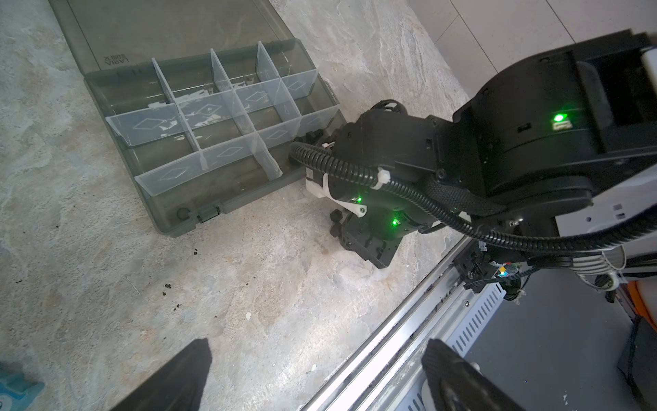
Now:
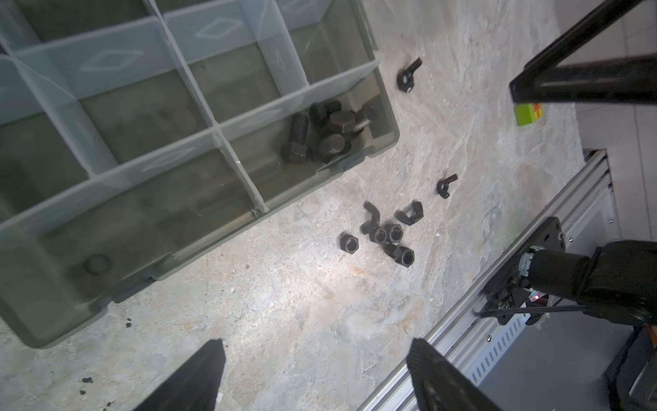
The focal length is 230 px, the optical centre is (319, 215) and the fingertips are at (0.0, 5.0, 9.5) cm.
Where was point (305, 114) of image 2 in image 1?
[302, 138]
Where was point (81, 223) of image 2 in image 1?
[178, 191]
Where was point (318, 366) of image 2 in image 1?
[320, 305]
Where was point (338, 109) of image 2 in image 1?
[321, 134]
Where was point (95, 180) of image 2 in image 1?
[199, 152]
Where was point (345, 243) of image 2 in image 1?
[333, 216]
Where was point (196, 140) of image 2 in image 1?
[246, 139]
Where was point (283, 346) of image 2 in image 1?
[293, 284]
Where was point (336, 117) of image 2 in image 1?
[320, 140]
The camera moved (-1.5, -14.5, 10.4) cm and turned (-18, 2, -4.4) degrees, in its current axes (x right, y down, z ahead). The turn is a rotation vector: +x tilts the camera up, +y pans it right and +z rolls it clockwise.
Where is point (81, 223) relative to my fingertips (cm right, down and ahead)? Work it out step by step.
Match in image 1: (178, 191)
Lens distortion: small
Corrected for the turn = (178, 191) rotated by (18, -2, 4.4) degrees = (158, 98)
Disparity in y = 98 - 223 = -125 px
Pixels from centre = 98 - 215 = -117 px
Depth = (focal length × move down - pixels from centre × move ahead) / disparity = (230 × (-14.5) - (-117) × 10.4) / (-125) = (-3335 - (-1216.8)) / (-125) = -2118.2 / (-125) = 16.9 cm
Right of the camera = (x - centre x) × depth / focal length = (81 - 319) × 16.9 / 230 = -17.5 cm
Down from the camera = (y - centre y) × depth / focal length = (223 - 215) × 16.9 / 230 = 0.6 cm
From the fingertips = (right, down, depth) - fingertips = (-17.5, 0.6, 16.9) - (0.0, 5.0, 9.5) = (-17.5, -4.4, 7.4) cm
Between the fingers? no
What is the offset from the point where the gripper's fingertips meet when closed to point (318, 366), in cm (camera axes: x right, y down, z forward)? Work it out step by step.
Match in image 1: (320, 305)
Lens distortion: small
Corrected for the turn = (320, 305) rotated by (18, -2, 4.4) degrees = (308, 228)
Disparity in y = 228 - 366 = -138 px
Pixels from centre = 228 - 215 = 13 px
Depth = (focal length × move down - pixels from centre × move ahead) / disparity = (230 × (-14.5) - 13 × 10.4) / (-138) = (-3335 - 135.2) / (-138) = -3470.2 / (-138) = 25.1 cm
Right of the camera ≈ -0.1 cm
Down from the camera ≈ 15.4 cm
From the fingertips = (right, down, depth) - fingertips = (-0.1, 15.4, 25.1) - (0.0, 5.0, 9.5) = (-0.1, 10.4, 15.6) cm
Between the fingers? no
